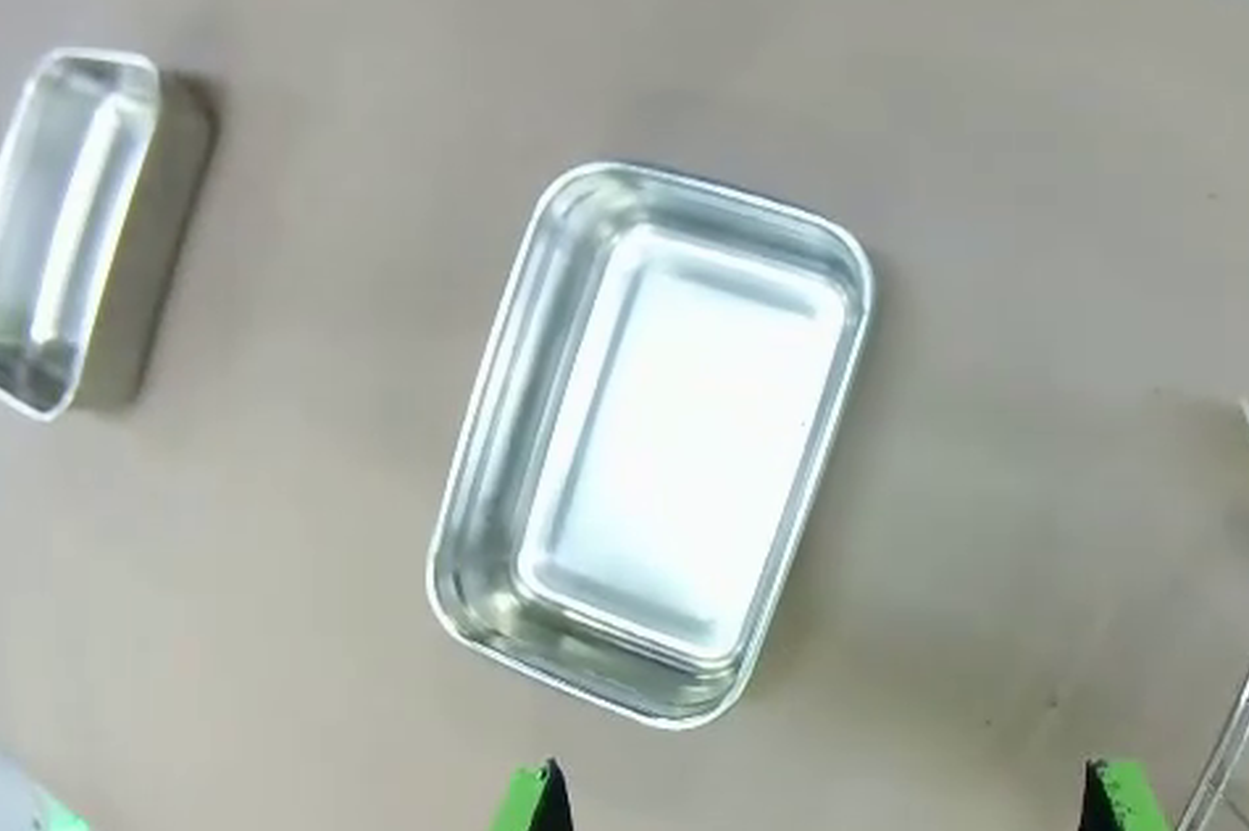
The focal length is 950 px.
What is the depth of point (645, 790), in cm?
38.4
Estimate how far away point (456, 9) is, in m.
0.384
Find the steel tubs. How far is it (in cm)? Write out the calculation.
Position in the image: (671, 429)
Edges: (561, 689), (728, 188)
Apparent size = sqrt((728 - 561)**2 + (689 - 188)**2) = 528 px
True size ~ 18.7 cm
Distance from the camera = focal length * true size / apparent size = 950 * 18.7 / 528 = 33.6 cm
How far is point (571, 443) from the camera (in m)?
0.379
